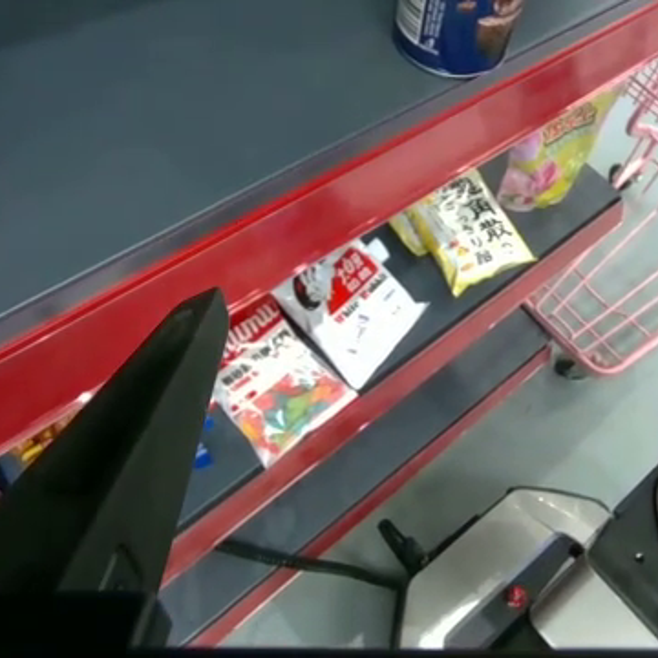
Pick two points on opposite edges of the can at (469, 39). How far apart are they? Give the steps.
True size ≈ 6.0 cm
Endpoints: (395, 39), (509, 39)
Apparent size = 509 − 395 = 114 px
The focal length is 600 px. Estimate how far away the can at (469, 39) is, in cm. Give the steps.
Distance from the camera = focal length × true size ÷ apparent size = 600 × 6.0 ÷ 114 = 31.6 cm
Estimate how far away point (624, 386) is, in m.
1.392
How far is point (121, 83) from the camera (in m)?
0.285
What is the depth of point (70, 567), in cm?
6.9
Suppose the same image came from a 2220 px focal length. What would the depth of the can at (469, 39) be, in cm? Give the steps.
Distance from the camera = focal length × true size ÷ apparent size = 2220 × 6.0 ÷ 114 = 116.8 cm
